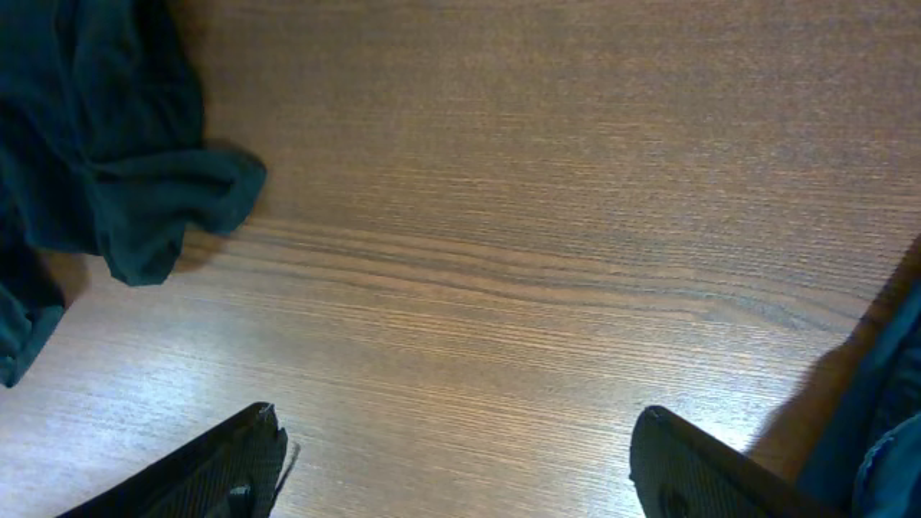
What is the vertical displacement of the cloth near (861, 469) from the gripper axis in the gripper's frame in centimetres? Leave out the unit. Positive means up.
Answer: -11.0
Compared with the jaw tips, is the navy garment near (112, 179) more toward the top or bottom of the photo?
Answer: top
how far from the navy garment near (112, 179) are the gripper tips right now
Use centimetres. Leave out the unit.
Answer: 32.6
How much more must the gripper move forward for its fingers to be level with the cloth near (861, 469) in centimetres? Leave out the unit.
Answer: 8.6
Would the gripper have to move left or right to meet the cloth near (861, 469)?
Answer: right
